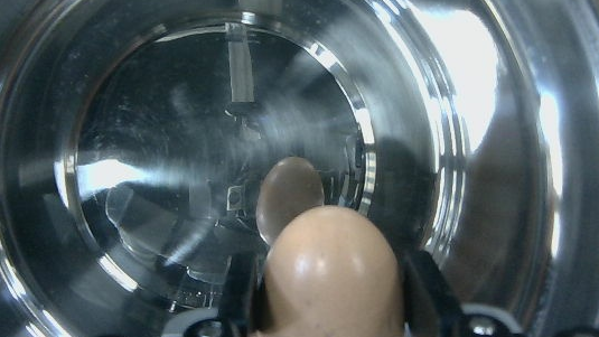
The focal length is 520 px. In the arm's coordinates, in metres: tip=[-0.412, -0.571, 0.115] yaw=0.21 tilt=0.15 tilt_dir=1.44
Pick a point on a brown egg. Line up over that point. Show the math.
Brown egg: pixel (334, 306)
Going straight down, the gripper lands at: (328, 281)
Offset right in the picture: about -0.002 m
Offset up in the picture: about 0.004 m
Picture right, in the arm's axes = (cos(yaw), sin(yaw)) = (cos(0.21), sin(0.21)) = (0.978, 0.208)
Picture up, in the arm's axes = (-sin(yaw), cos(yaw)) = (-0.208, 0.978)
Move = offset right * picture right + offset up * picture up = -0.002 * (0.978, 0.208) + 0.004 * (-0.208, 0.978) = (-0.003, 0.003) m
New position = tip + move = (-0.412, -0.571) + (-0.003, 0.003) = (-0.415, -0.568) m
Distance to move = sqrt((-0.003)^2 + 0.003^2) = 0.004 m
Lined up to begin with (within 0.02 m)? 0.004 < 0.02, so yes
